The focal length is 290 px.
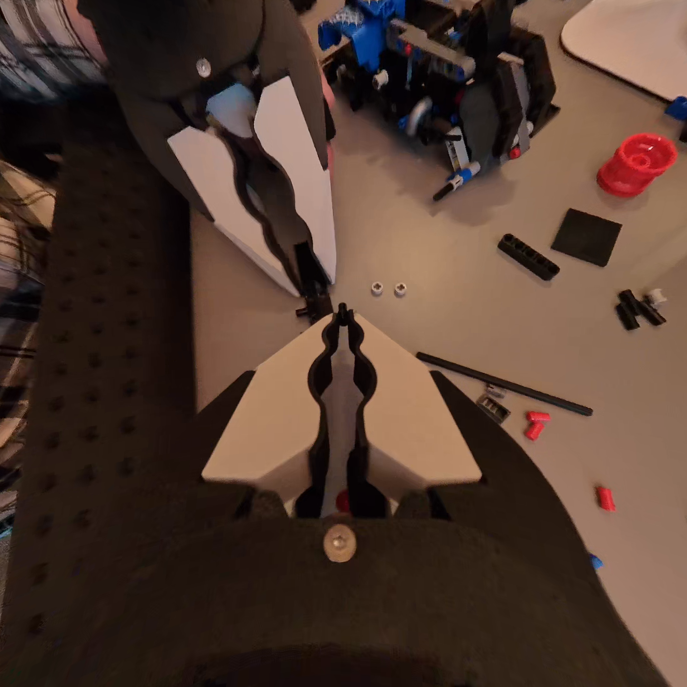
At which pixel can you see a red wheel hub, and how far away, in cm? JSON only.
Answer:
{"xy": [637, 163], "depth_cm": 18.5}

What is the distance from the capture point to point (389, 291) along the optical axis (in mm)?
191

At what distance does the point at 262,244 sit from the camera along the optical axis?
16.6cm

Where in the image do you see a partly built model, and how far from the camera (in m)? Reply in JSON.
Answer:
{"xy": [464, 93], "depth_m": 0.173}

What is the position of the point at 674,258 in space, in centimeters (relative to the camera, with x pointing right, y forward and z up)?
(20.2, 17.6, 5.2)

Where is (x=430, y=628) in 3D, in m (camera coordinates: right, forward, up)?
(0.012, 0.041, -0.040)

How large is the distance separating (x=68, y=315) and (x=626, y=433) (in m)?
0.337

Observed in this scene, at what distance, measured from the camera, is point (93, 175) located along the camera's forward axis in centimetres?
22.0

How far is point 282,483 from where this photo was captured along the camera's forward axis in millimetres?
66

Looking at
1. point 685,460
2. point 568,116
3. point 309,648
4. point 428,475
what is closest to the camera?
point 309,648

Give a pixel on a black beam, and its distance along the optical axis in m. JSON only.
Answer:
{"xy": [527, 256], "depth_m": 0.183}

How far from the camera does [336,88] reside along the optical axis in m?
0.248

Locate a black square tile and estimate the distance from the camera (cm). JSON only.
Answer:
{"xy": [586, 237], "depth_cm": 18.3}

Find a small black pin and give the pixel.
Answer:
(342,310)

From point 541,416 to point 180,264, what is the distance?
24.6cm

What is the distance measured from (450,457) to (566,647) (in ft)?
0.108

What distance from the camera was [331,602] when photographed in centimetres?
4.3

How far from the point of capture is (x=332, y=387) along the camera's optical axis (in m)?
0.177

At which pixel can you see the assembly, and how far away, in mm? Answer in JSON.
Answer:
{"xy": [316, 302], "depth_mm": 184}

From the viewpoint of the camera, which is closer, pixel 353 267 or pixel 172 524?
pixel 172 524

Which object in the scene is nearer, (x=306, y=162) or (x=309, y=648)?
(x=309, y=648)

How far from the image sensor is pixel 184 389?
0.177 metres

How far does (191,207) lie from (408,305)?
0.187 meters
